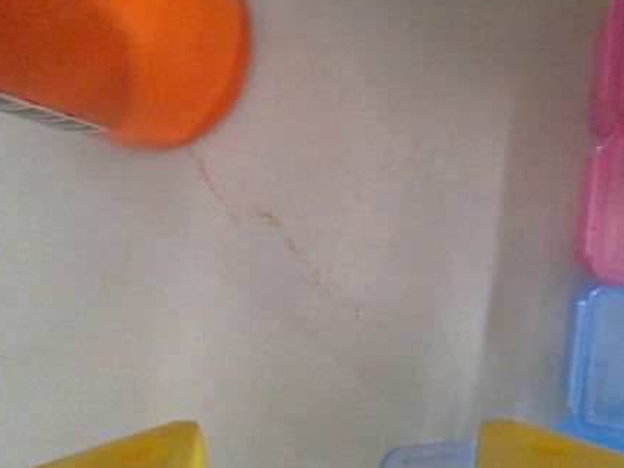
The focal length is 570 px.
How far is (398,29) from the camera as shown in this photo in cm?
13.4

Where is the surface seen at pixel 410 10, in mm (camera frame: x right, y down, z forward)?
(23, -52, 133)

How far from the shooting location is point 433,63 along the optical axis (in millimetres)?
132

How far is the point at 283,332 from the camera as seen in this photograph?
13.9 cm

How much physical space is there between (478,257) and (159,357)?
83mm

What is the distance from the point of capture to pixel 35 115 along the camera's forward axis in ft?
0.338

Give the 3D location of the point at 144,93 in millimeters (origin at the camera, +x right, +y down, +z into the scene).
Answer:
(-32, -27, 111)

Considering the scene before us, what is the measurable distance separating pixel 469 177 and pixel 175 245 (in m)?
0.074

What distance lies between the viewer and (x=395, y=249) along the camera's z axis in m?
0.133

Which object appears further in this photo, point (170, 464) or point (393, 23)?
point (393, 23)

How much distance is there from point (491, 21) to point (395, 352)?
80mm

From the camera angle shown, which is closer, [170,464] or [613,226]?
[170,464]

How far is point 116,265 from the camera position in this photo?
149 millimetres

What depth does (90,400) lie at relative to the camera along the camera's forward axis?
15.0cm

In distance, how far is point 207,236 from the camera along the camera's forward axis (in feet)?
0.472

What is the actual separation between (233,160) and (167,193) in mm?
20

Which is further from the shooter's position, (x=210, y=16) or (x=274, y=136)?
(x=274, y=136)

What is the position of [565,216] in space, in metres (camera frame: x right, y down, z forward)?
(0.056, -0.004, 0.124)

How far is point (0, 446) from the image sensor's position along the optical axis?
0.156 m

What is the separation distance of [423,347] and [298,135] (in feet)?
0.191

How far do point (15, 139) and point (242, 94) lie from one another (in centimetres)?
6.6

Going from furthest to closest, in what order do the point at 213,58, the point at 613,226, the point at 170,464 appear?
1. the point at 213,58
2. the point at 613,226
3. the point at 170,464

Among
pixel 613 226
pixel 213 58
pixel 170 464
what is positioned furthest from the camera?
pixel 213 58
